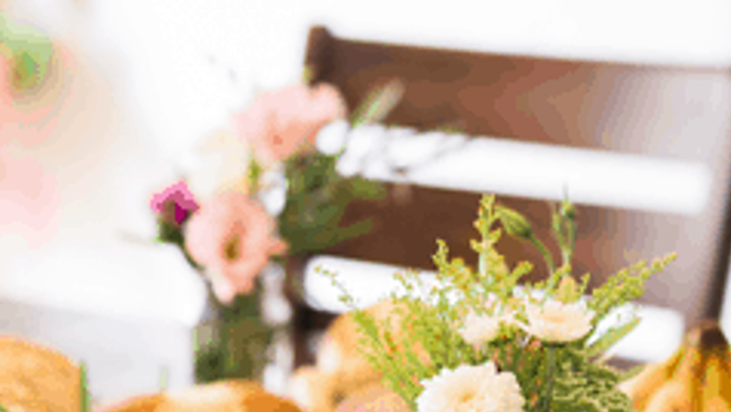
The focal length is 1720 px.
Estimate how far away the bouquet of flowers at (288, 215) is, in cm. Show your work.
Edge pixels: (398, 92), (195, 378)
True size ≈ 28.7 cm
Size in pixels = √((398 - 195)² + (378 - 92)²) = 351 px
Distance from the camera = focal length · true size / size in pixels = 1720 · 28.7 / 351 = 140.6 cm
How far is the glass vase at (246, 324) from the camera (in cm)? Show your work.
Edge pixels: (262, 273), (262, 381)
True size ≈ 8.8 cm
Size in pixels = 381 - 273 = 108 px
Distance from the camera = focal length · true size / size in pixels = 1720 · 8.8 / 108 = 140.1 cm
